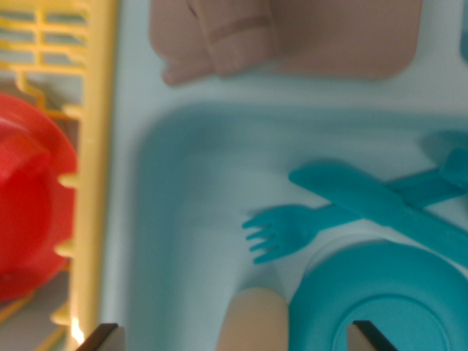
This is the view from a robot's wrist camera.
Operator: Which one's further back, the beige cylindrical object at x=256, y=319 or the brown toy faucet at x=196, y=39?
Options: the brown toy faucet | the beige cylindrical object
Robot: the beige cylindrical object
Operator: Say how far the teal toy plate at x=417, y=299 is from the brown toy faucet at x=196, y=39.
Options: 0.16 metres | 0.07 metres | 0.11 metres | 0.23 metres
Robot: 0.16 metres
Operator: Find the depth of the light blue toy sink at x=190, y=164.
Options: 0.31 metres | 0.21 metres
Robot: 0.21 metres
